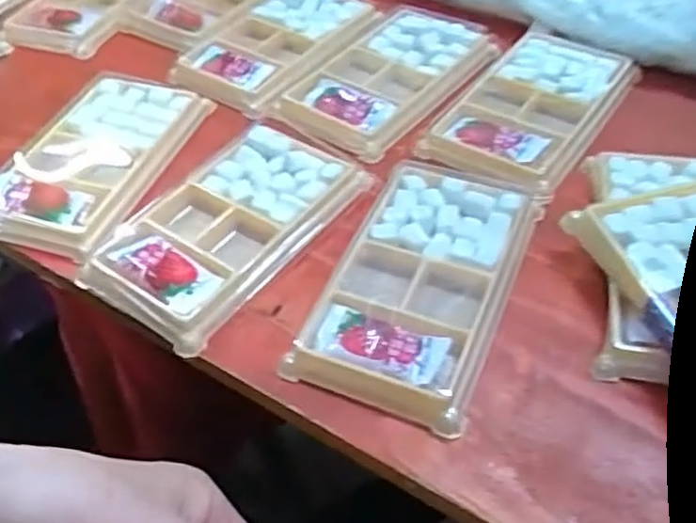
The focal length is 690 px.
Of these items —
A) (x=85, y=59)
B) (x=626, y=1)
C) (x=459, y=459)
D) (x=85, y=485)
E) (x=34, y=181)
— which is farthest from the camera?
(x=85, y=59)

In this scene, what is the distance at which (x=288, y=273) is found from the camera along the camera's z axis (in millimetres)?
335

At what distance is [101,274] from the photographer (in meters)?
0.333

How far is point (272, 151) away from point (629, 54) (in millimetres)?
227

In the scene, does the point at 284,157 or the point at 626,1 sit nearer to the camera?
the point at 284,157

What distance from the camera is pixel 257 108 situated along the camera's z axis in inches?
16.58

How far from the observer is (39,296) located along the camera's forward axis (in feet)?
3.906

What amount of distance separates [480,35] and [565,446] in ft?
0.919

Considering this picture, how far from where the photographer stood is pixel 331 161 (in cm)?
36.6

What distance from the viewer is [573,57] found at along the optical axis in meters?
0.430

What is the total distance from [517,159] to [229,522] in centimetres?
22.7

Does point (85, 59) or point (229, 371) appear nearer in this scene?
point (229, 371)

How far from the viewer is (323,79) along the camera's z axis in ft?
1.405

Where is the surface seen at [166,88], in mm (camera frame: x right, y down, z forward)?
(-111, -105, 421)

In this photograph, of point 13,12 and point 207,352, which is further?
point 13,12

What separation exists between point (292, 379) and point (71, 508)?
0.098 metres

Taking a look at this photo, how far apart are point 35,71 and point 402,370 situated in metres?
0.355

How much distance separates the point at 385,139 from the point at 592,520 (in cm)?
22.7

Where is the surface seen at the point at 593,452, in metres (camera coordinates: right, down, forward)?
(0.095, 0.074, 0.267)

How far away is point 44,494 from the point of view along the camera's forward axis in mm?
235

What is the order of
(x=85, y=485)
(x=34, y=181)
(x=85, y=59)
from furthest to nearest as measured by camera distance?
(x=85, y=59) > (x=34, y=181) > (x=85, y=485)

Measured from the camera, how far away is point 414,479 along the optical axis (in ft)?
0.863

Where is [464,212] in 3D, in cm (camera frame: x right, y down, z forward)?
(5.8, -2.5, 34.5)
